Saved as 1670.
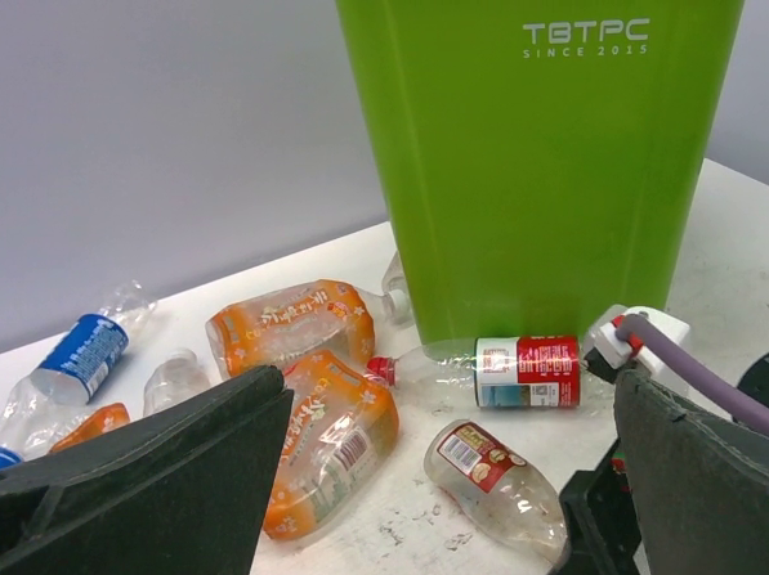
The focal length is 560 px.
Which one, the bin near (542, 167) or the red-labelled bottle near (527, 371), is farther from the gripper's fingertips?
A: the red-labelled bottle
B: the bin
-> A
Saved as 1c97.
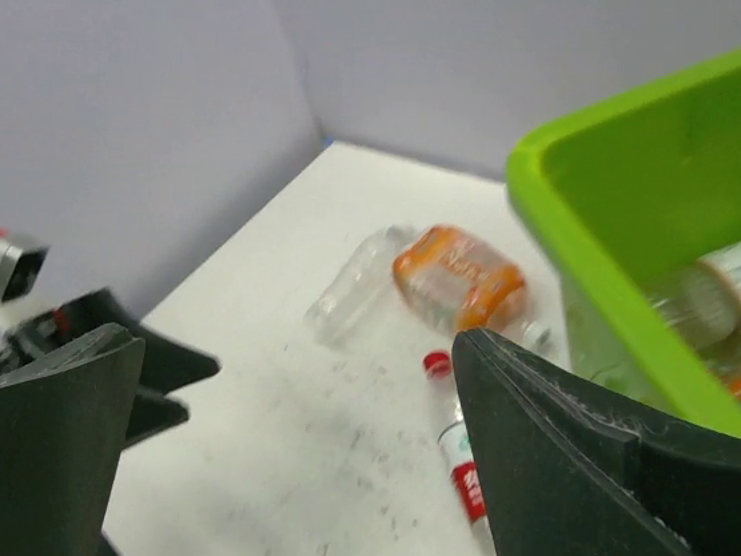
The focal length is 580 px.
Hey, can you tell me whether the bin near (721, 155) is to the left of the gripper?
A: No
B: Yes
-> A
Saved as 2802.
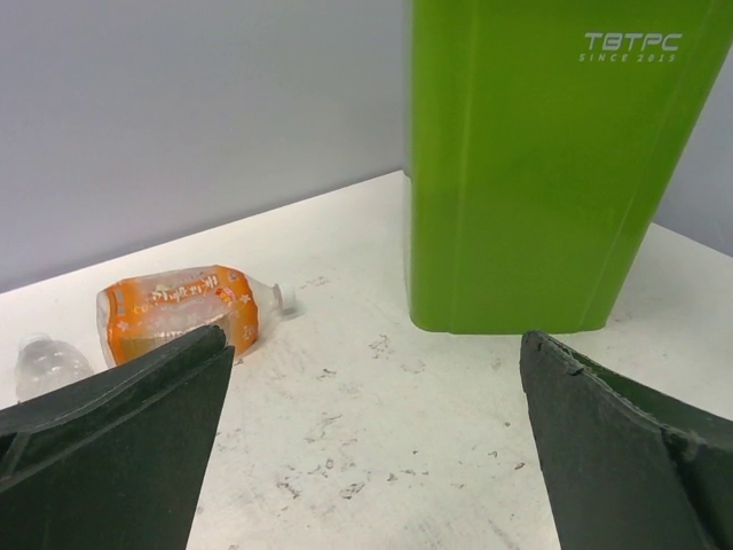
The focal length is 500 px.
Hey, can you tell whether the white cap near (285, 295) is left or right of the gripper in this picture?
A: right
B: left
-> B
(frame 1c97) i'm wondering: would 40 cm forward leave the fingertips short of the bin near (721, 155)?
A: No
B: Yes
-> A
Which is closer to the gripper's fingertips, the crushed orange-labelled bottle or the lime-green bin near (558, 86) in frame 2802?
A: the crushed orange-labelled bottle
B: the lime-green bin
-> B
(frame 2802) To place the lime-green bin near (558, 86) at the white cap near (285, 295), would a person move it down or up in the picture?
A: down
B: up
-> A
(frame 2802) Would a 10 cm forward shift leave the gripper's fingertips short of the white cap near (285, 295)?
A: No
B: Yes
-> B
